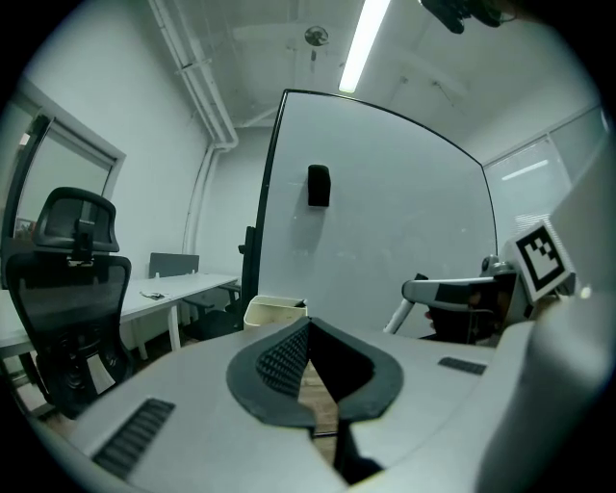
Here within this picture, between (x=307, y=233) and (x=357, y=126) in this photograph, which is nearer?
(x=307, y=233)

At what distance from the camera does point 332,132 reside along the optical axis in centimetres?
38.9

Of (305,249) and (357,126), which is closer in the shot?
(305,249)

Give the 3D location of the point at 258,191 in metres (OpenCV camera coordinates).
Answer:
(-0.703, -0.806, 1.958)

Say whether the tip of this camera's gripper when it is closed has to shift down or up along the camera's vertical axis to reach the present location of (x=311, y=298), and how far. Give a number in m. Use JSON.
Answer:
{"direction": "down", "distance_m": 0.074}

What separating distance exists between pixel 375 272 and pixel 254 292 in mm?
315

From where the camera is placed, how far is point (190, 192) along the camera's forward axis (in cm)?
162.8

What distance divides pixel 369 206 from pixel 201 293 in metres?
1.368

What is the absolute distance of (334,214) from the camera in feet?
1.200

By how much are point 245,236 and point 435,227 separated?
584 mm

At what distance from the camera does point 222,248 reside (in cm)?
189.1

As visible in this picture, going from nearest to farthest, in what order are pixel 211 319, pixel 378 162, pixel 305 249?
pixel 305 249, pixel 378 162, pixel 211 319

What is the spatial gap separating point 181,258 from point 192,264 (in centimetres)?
21.7

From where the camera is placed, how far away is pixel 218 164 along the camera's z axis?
1.969 m

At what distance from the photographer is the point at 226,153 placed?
1.984 m

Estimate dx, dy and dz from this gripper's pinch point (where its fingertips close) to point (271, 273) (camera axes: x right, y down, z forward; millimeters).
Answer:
(-94, 12, 234)

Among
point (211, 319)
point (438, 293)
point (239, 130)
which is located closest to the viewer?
point (438, 293)

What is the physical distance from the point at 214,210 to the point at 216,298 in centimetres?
130.9

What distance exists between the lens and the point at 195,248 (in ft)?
5.846

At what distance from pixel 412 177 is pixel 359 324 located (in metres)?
0.495

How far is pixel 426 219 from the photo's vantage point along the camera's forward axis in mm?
393

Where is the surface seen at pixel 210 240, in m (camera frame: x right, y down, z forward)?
(-1.408, -0.100, 1.885)

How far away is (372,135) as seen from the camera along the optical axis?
402mm

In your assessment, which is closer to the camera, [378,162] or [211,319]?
[378,162]

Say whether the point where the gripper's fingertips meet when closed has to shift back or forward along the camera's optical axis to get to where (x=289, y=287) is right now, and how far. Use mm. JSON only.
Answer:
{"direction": "forward", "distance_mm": 235}

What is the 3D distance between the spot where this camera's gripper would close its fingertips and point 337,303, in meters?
0.265

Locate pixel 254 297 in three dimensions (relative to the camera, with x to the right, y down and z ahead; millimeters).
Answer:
(-122, 115, 315)
